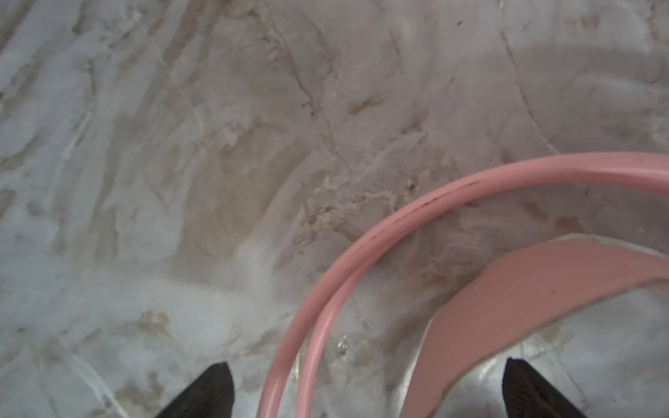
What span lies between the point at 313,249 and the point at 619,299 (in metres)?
0.107

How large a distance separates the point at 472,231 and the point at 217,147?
0.095 metres

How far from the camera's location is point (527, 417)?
7.4 cm

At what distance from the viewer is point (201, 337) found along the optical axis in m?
0.133

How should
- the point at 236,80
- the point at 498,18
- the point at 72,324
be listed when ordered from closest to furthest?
the point at 498,18, the point at 236,80, the point at 72,324

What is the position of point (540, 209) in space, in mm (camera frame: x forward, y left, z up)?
(99, -69, 0)

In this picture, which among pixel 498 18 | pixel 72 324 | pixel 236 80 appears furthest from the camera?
pixel 72 324

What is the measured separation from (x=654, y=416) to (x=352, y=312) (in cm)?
11.4

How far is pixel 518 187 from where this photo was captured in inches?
3.89

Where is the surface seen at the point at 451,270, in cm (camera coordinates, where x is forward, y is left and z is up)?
(10.8, -4.2, -2.0)

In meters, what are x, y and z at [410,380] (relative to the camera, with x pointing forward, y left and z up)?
(0.114, -0.028, -0.058)

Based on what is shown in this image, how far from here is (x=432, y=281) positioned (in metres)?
0.110

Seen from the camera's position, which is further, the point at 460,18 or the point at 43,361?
the point at 43,361

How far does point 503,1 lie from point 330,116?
6.4cm

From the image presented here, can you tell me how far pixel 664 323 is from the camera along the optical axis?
0.096 m

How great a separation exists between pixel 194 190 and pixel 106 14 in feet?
0.209

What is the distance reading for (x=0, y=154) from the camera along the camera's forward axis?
0.136m

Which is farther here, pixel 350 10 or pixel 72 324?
pixel 72 324

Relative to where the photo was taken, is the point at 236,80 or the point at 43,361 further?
the point at 43,361

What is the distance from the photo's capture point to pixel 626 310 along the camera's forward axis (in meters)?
0.098

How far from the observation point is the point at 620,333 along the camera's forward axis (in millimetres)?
99

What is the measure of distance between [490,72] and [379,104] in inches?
1.46

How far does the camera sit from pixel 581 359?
0.340 feet
